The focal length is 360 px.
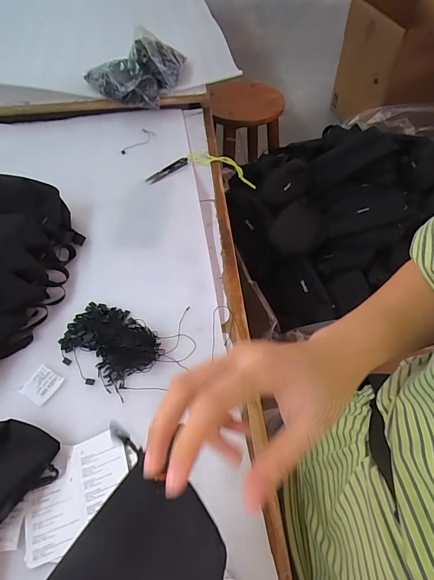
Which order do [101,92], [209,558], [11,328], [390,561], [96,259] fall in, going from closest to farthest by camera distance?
[209,558], [390,561], [11,328], [96,259], [101,92]

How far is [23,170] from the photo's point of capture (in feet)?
2.608

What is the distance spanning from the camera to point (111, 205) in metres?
0.615

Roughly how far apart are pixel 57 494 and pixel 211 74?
4.821ft

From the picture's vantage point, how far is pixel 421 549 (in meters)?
0.249

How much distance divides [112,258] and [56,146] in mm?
393

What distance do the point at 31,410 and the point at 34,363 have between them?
6.0 cm

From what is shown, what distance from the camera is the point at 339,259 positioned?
0.834 metres

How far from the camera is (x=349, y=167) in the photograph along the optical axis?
0.848 meters

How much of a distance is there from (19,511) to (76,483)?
5.4 cm

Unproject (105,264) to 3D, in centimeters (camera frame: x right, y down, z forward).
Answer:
(-16.5, -3.8, 53.7)

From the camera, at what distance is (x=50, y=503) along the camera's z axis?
356 millimetres

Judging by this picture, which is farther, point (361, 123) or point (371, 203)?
point (361, 123)

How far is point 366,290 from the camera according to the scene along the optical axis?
2.526 feet

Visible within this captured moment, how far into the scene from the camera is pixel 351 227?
0.854m

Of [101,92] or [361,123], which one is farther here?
[361,123]

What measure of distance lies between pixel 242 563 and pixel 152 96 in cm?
81.9

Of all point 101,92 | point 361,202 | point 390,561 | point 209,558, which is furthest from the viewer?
point 361,202

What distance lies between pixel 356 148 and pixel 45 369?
2.595 ft

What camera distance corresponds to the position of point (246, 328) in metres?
0.480

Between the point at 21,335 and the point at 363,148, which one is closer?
the point at 21,335

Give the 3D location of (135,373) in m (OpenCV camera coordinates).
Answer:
(-0.097, 0.099, 0.436)

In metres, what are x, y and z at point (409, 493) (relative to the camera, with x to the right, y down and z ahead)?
(0.139, 0.147, 0.264)
